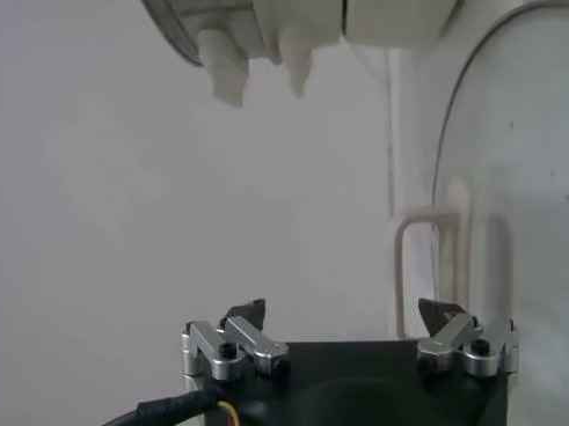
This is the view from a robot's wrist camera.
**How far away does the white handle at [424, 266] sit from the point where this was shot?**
41.5 cm.

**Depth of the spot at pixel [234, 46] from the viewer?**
29.8 cm.

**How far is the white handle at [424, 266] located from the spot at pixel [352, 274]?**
22.7 cm.

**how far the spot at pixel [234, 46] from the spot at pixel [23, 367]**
72.4 cm.

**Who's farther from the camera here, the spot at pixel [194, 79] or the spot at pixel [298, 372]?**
The spot at pixel [194, 79].

